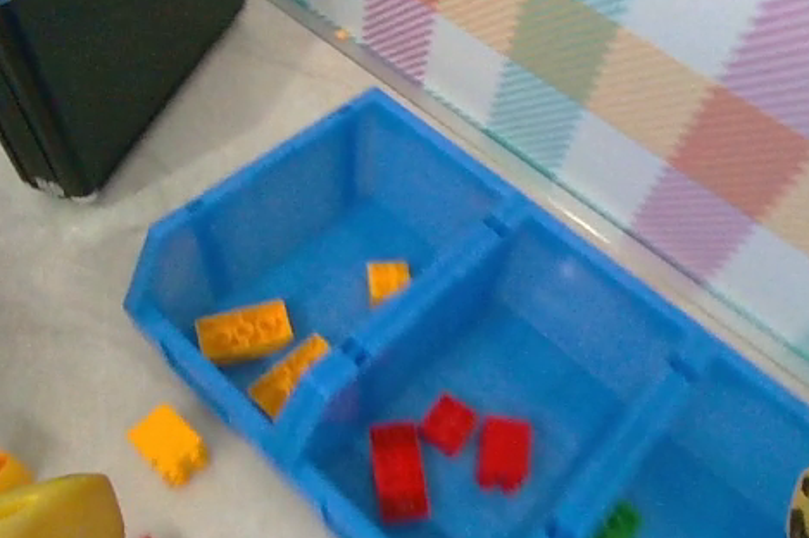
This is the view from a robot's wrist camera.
### Which way should the camera pan to push the orange-yellow brick seen at (273, 388) out of the frame as quickly as possible: left or right?
right

### Sliding the yellow lego seen at (163, 438) straight sideways out of the frame, which way is the longer trip, right or left?
right

